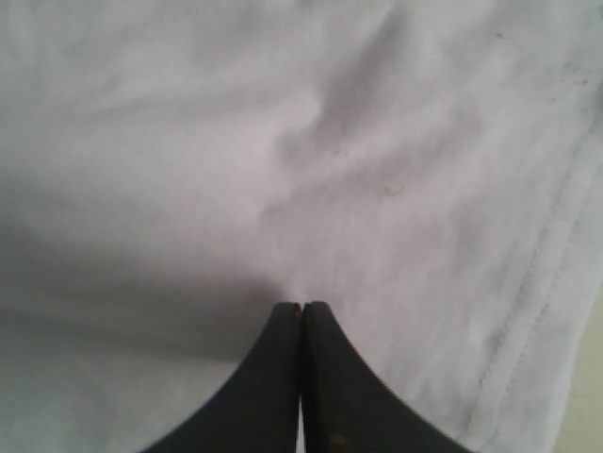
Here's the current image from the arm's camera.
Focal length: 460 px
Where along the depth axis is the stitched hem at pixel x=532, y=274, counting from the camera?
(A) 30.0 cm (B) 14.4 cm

B

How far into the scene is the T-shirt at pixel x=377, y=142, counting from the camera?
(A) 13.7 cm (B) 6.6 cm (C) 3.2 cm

A

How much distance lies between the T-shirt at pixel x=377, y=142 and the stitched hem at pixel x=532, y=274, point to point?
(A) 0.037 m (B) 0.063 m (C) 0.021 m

B

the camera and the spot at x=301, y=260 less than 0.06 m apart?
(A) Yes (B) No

B

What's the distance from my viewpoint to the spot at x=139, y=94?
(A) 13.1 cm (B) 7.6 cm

A

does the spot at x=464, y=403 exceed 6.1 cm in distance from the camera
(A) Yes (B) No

A

